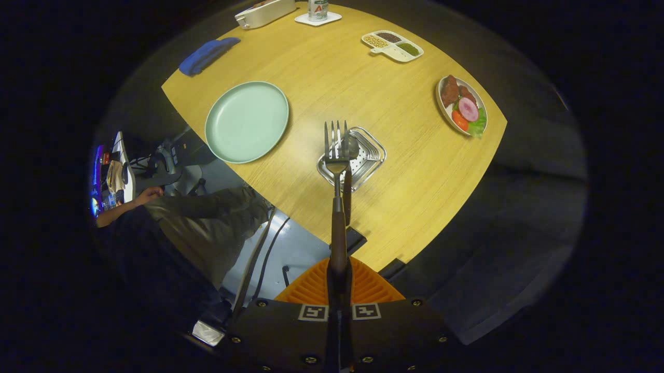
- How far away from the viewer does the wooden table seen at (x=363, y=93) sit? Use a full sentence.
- The wooden table seen at (x=363, y=93) is at a depth of 31.0 centimeters.
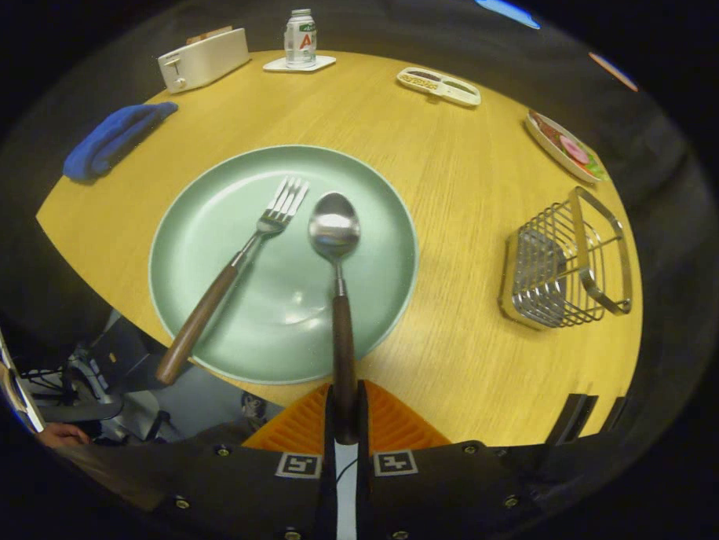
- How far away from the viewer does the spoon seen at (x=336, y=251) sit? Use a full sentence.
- The spoon seen at (x=336, y=251) is at a depth of 19.6 centimeters.
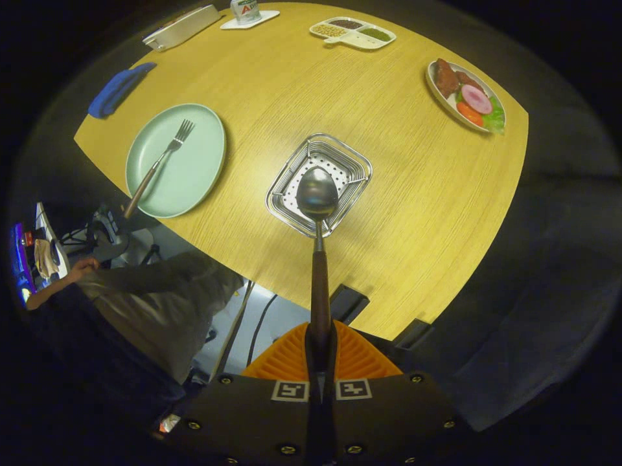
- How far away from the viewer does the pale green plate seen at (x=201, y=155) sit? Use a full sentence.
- The pale green plate seen at (x=201, y=155) is at a depth of 27.8 centimeters.
